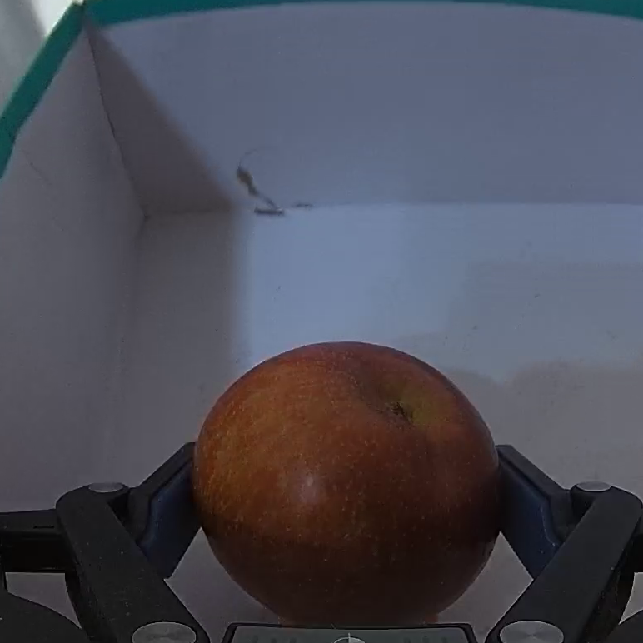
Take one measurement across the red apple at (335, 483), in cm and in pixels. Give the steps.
Real span ≈ 5.9 cm
Opposite edges: (193, 487), (500, 480)
Apparent span = √((500 − 193)² + (487 − 480)²) = 307 px
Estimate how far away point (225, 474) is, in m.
0.107
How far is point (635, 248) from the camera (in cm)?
25.4
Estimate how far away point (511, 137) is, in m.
0.237
